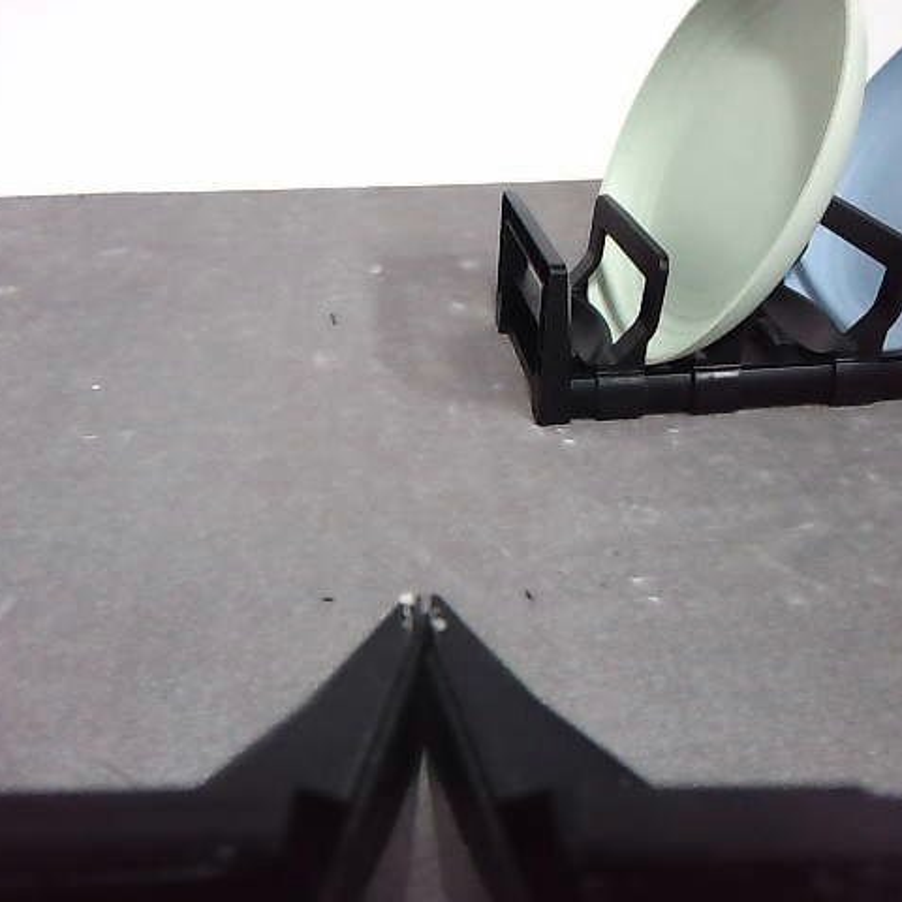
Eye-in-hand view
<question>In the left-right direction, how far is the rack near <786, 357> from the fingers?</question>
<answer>Approximately 18.1 cm right.</answer>
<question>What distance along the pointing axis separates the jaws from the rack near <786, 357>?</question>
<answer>I'd say 30.0 cm.</answer>
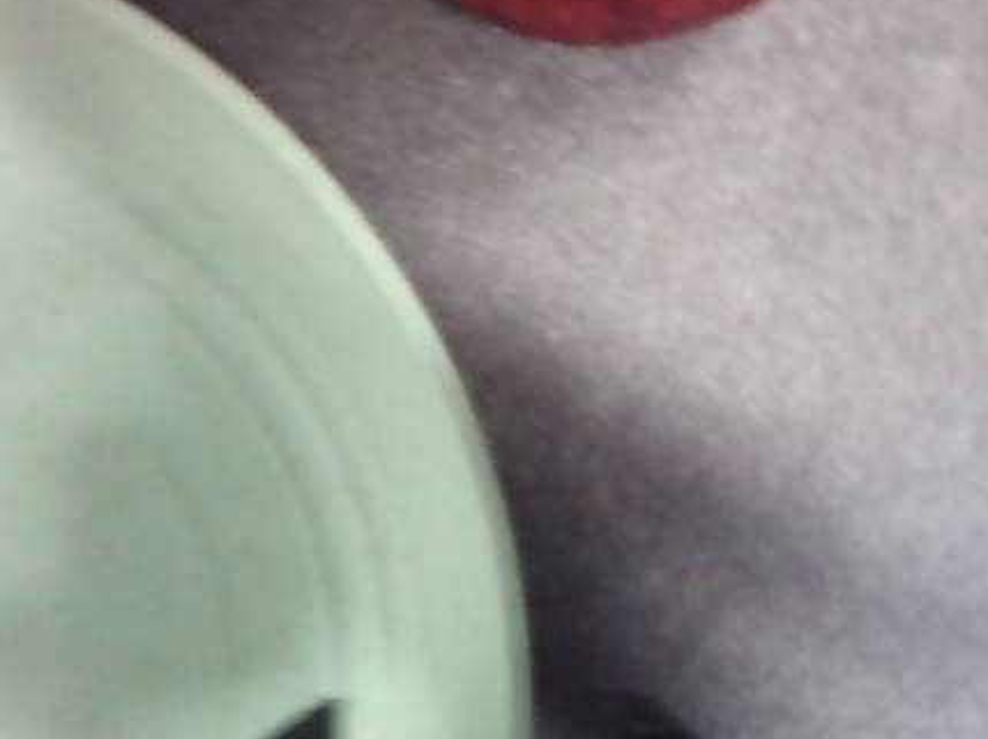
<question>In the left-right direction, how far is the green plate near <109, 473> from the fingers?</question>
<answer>Approximately 5.4 cm left.</answer>
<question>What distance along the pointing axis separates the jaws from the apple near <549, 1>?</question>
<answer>I'd say 3.7 cm.</answer>
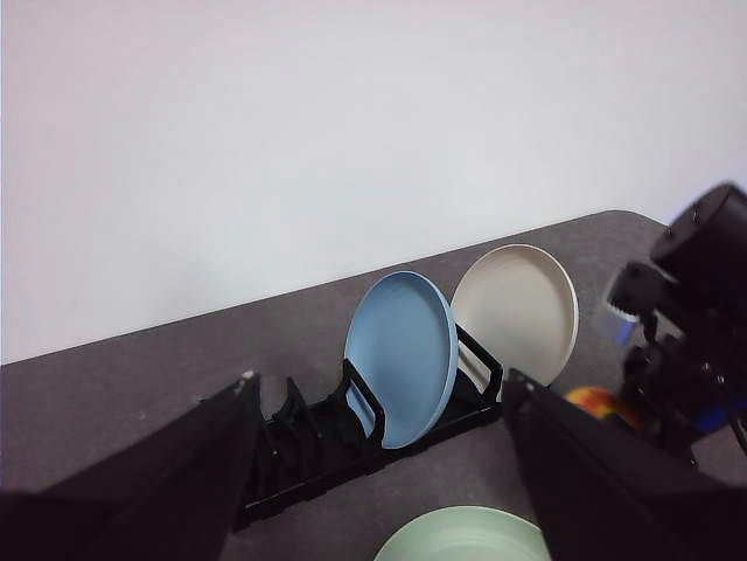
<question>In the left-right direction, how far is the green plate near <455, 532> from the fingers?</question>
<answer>Approximately 7.1 cm right.</answer>
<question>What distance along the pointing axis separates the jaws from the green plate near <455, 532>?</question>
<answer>I'd say 28.2 cm.</answer>
